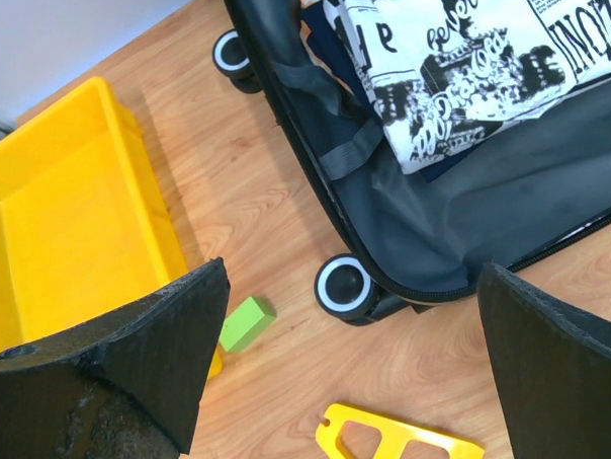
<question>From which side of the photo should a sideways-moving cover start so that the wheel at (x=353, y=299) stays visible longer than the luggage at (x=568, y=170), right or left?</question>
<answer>right</answer>
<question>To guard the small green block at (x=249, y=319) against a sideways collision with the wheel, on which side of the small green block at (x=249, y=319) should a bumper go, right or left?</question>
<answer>right</answer>
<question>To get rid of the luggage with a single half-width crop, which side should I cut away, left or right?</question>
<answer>right</answer>
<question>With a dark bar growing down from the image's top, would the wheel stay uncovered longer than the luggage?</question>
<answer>yes</answer>
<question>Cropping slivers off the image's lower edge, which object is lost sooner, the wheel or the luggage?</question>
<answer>the wheel</answer>
